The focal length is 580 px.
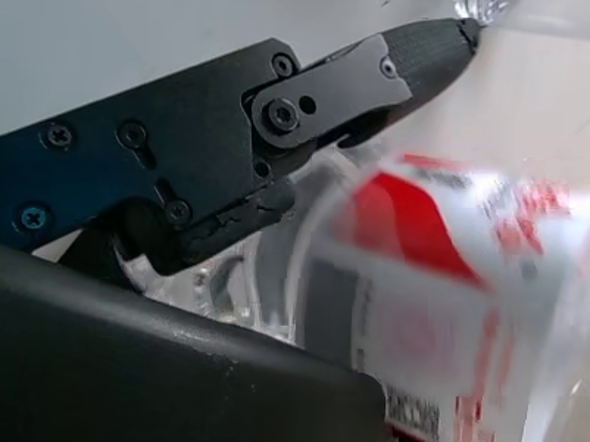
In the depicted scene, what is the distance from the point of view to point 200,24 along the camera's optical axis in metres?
0.156

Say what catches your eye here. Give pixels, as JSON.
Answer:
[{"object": "bottle", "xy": [453, 307]}]

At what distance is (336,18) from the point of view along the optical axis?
0.202 metres

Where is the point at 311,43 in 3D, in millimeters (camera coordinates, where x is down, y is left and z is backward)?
(-59, -6, -195)

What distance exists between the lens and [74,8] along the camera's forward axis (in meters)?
0.128

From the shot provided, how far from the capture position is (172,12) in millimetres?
147

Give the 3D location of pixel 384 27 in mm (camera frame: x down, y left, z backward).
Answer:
(-77, -36, -229)

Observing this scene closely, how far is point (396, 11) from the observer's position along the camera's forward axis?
23.2 cm

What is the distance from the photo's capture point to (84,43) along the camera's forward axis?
0.131m

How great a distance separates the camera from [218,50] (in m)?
0.163

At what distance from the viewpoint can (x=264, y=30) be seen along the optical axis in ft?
0.573
